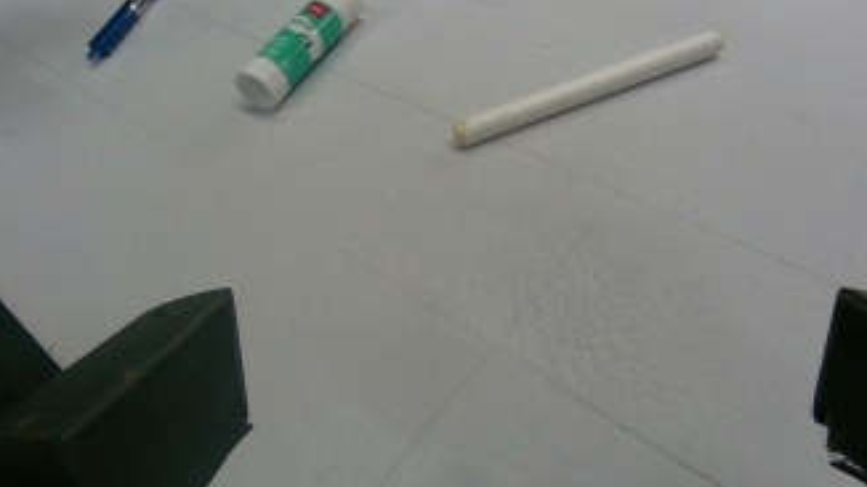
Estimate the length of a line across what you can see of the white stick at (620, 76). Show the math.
Actual span ≈ 14.8 cm
Endpoints: (452, 138), (722, 39)
Span in pixels = √((722 - 452)² + (138 - 39)²) = 288 px
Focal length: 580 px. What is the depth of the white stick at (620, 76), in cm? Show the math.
Distance from the camera = focal length × actual span / span in pixels = 580 × 14.8 / 288 = 29.8 cm
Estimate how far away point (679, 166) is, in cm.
26.0
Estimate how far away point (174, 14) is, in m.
0.399
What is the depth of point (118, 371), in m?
0.064
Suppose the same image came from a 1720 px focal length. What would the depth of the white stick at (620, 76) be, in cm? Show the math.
Distance from the camera = focal length × actual span / span in pixels = 1720 × 14.8 / 288 = 88.4 cm
